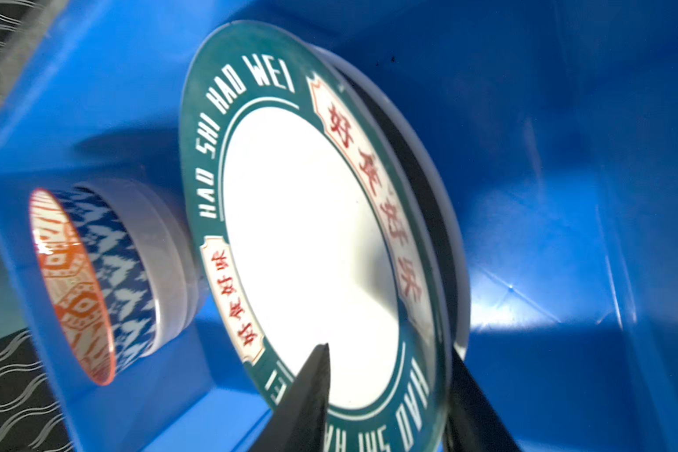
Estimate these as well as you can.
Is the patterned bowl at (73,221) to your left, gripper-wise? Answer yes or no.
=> yes
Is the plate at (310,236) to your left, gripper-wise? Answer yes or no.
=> yes
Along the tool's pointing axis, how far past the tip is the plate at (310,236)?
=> Something like 5.7 centimetres.
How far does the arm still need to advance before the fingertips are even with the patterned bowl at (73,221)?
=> Approx. 7.0 centimetres.
